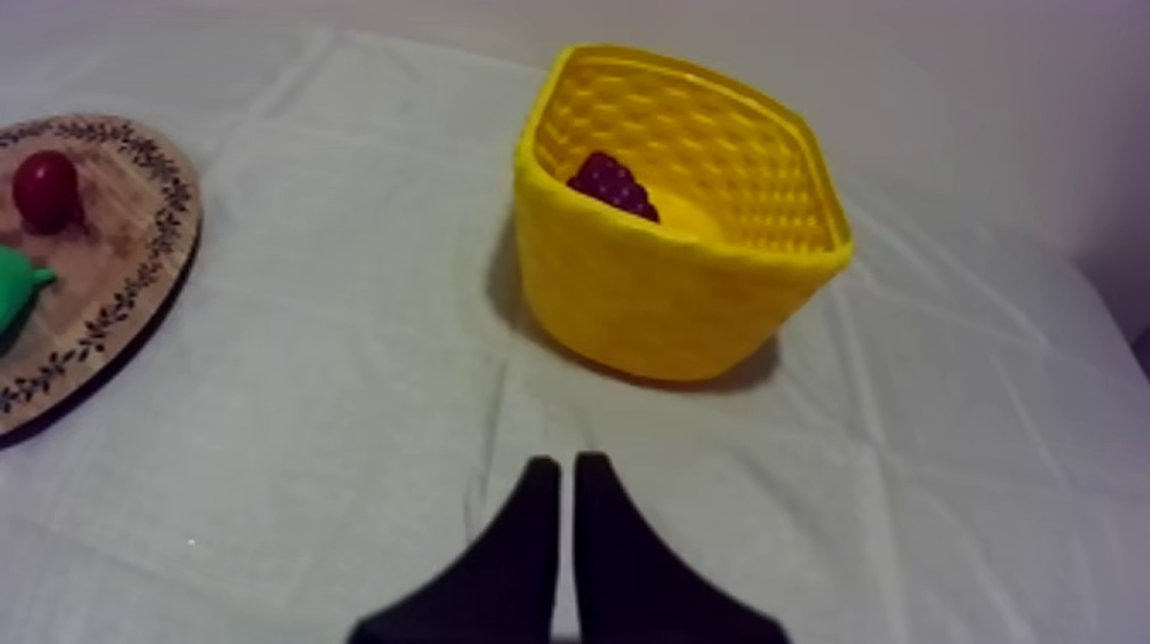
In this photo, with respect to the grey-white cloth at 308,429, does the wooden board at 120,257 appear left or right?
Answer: left
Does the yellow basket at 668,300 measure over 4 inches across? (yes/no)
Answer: Yes
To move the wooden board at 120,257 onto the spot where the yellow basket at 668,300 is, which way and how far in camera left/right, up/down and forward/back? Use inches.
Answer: right: 12.0, down: 1.1 and back: 0.2
